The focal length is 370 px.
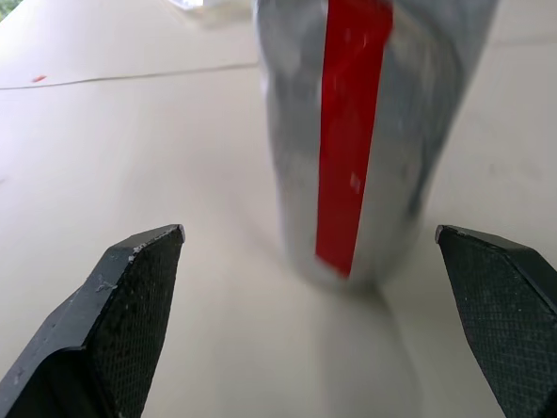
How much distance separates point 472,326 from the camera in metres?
0.085

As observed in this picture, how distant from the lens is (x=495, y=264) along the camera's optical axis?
76 mm

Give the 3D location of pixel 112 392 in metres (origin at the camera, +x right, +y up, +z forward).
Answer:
(-0.028, -0.031, 0.061)

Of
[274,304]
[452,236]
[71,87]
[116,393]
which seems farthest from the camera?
[71,87]

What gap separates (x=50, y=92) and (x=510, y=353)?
26.0 centimetres

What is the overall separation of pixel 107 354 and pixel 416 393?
81mm

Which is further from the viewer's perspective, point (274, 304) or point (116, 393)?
point (274, 304)

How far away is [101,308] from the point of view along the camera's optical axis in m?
0.060

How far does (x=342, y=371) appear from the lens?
0.107 meters

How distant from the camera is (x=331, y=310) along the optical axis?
4.71 inches

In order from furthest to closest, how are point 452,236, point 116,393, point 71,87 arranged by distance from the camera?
1. point 71,87
2. point 452,236
3. point 116,393

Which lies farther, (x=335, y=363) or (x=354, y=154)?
(x=335, y=363)

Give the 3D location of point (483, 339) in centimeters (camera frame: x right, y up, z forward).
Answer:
(4.4, -2.8, 8.0)

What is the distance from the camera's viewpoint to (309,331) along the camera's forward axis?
11.5cm

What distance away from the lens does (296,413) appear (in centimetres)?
9.8

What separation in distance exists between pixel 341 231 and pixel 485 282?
3.7 centimetres

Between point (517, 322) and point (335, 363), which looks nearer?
point (517, 322)

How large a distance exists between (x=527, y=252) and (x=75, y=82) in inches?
9.86

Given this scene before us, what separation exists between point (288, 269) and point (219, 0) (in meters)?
0.246

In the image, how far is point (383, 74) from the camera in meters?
0.063

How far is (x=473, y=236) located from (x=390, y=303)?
0.138ft

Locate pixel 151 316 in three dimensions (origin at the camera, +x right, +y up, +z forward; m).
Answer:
(-0.026, -0.022, 0.076)

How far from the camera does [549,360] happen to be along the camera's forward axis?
2.37 inches
